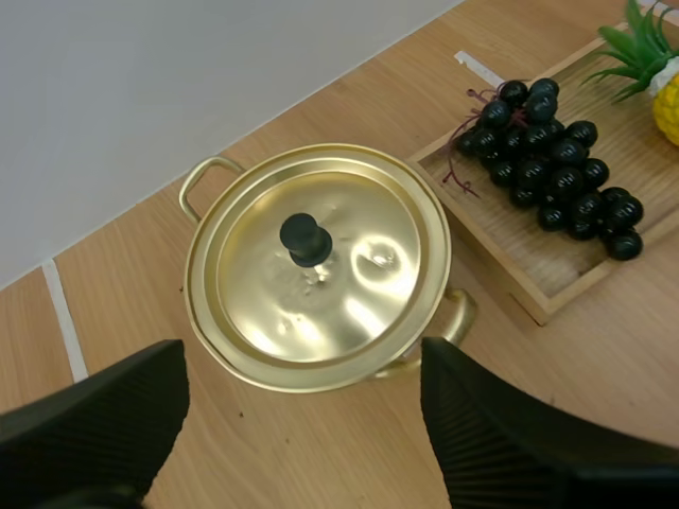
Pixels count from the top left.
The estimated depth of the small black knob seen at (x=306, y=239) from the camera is 9.2 inches.
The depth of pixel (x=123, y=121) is 13.3 inches.
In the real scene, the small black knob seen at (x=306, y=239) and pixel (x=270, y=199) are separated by 2.7 inches, point to point.
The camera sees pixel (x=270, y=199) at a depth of 11.3 inches.
